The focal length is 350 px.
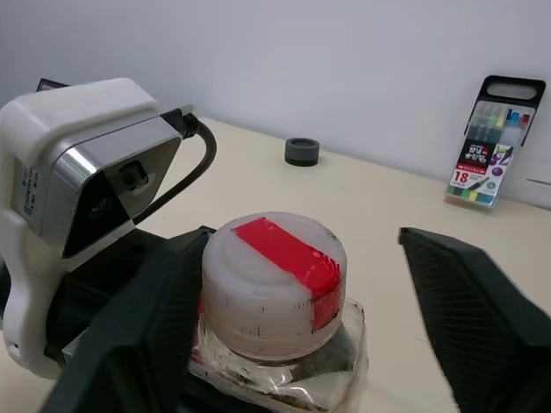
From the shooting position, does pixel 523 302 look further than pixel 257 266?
No

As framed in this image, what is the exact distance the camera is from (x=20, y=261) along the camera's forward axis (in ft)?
0.377

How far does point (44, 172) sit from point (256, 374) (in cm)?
8.1

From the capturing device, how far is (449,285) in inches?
3.08

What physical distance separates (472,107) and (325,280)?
2.144 feet

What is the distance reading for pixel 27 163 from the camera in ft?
0.310

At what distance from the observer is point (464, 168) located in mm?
554

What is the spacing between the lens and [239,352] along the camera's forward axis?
9.2 cm

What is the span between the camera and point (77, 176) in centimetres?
9.3

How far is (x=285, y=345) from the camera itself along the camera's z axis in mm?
89

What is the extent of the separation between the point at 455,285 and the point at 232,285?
0.167 ft

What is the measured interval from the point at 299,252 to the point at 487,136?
23.01 inches

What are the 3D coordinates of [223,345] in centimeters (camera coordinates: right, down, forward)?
(-1.5, 3.9, 9.6)

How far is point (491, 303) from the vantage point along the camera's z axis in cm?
6.6

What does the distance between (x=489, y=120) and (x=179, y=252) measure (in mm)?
621

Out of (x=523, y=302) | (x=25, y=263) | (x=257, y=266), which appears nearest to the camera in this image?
(x=523, y=302)

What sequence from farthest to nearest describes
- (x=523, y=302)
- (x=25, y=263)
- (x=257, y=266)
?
(x=25, y=263) → (x=257, y=266) → (x=523, y=302)

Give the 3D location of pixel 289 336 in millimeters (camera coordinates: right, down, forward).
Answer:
(3, 32, 86)

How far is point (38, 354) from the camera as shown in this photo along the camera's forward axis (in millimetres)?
132

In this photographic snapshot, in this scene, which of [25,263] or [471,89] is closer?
[25,263]

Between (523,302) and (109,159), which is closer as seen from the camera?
(523,302)

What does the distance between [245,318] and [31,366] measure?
10.7 cm

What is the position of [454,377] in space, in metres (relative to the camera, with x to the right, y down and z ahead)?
(0.040, 0.038, 0.077)
